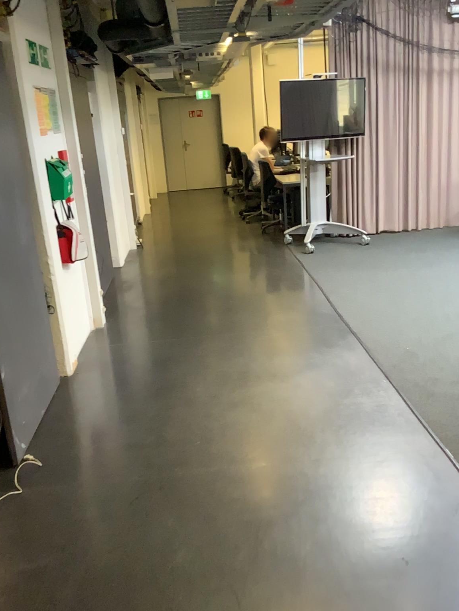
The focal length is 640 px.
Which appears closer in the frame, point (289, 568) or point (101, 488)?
point (289, 568)

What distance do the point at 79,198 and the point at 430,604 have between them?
372 cm

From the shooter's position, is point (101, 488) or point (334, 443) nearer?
point (101, 488)

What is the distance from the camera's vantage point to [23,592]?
225 cm

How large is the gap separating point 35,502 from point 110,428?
0.69 metres

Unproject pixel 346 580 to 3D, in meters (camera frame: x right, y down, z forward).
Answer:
(0.40, 0.95, 2.18)

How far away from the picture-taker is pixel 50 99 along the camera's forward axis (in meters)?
4.32

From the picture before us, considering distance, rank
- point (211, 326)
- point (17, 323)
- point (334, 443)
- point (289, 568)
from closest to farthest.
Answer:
point (289, 568), point (334, 443), point (17, 323), point (211, 326)

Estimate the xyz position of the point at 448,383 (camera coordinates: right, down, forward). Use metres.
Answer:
(1.25, 0.45, 3.61)

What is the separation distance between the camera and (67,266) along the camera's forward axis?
4411 mm

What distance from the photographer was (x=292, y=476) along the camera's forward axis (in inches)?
111

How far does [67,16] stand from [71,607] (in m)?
4.17

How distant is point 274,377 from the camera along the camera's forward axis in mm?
3904

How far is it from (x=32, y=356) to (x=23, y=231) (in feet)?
2.29

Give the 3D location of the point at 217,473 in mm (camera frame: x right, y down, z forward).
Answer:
(-54, 765, 2892)

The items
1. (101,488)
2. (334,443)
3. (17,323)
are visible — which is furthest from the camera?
(17,323)

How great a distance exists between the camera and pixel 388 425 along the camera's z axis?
3.21 metres

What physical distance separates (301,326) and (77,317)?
5.40 feet

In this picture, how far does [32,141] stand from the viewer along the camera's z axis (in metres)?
3.81

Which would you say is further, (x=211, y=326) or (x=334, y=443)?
(x=211, y=326)

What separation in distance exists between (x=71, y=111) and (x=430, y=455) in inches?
138

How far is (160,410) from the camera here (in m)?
3.57

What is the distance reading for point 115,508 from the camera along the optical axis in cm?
268
